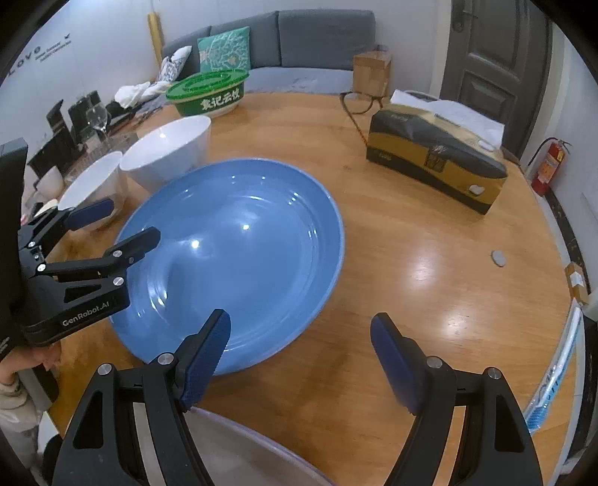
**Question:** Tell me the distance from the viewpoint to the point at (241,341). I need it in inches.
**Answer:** 5.1 in.

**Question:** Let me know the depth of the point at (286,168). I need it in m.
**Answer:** 0.197 m.

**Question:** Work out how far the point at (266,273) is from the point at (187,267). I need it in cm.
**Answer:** 6.9 cm.

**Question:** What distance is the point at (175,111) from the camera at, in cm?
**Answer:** 46.4 cm.

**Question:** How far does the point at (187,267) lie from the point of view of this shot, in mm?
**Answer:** 174 mm.

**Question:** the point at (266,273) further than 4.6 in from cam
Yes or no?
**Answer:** Yes.

